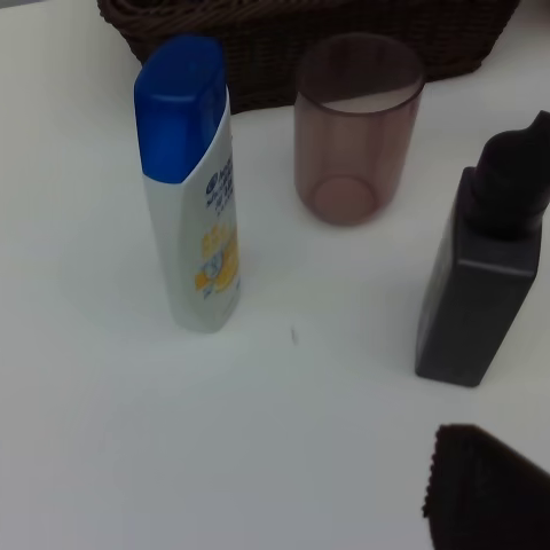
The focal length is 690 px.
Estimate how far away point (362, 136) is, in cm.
38.2
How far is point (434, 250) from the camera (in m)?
0.444
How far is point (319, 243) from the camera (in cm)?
45.5
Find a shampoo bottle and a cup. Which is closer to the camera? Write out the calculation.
Shampoo bottle: pixel (191, 182), depth ≈ 31.9 cm
Cup: pixel (355, 126), depth ≈ 37.6 cm
Compare the depths: 31.9 < 37.6
Answer: shampoo bottle
